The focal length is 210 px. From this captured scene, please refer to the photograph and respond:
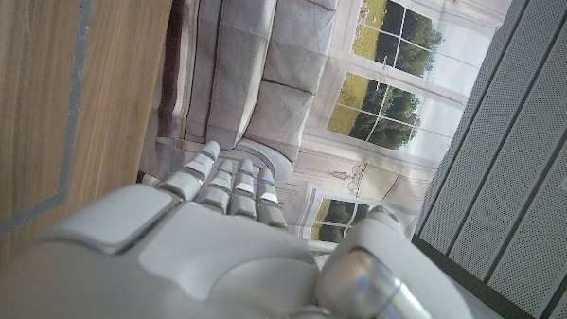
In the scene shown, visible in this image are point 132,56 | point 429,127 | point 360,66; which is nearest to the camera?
point 132,56

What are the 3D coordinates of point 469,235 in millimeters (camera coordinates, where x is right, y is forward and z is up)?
(1056, 1183, -399)

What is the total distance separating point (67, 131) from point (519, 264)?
1.639m

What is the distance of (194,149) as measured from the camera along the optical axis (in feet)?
1.878

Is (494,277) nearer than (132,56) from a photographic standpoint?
No

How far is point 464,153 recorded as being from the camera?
4.217ft

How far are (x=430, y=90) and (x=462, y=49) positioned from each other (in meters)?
0.142

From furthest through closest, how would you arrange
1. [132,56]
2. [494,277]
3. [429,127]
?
1. [494,277]
2. [429,127]
3. [132,56]

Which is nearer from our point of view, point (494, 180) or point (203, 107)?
point (203, 107)

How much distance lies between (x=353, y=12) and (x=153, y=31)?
1.574ft

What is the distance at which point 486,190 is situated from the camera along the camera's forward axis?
1155 mm

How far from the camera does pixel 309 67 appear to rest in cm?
56.7

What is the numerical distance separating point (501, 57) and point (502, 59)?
0.56 inches

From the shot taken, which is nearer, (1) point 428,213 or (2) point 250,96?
(2) point 250,96

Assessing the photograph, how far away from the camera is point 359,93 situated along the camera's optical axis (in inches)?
23.33

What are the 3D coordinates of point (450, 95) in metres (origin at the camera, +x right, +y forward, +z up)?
(0.501, 0.644, 0.178)

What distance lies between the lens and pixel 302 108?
612mm

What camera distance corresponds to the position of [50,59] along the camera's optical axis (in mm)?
230

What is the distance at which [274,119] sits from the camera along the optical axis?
614mm

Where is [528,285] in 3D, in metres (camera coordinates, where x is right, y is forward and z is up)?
(1.108, 0.939, -0.528)

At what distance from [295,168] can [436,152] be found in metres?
0.475

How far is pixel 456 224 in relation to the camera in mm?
1254

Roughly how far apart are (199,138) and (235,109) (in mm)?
122
